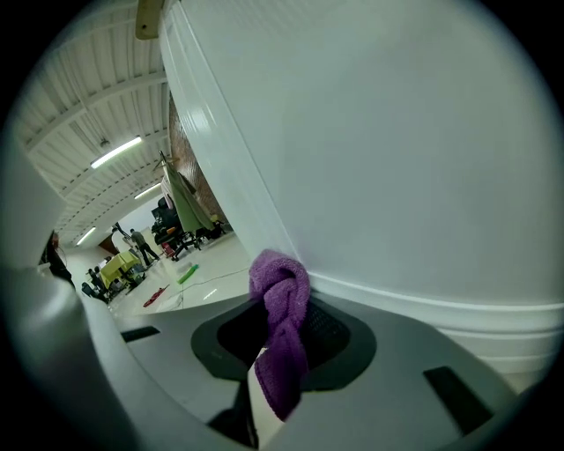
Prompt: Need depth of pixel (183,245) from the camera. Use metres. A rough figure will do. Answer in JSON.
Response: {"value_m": 2.1}

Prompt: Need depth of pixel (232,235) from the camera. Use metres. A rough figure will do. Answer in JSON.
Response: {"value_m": 1.6}

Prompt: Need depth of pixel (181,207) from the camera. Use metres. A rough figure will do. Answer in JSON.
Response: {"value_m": 1.4}

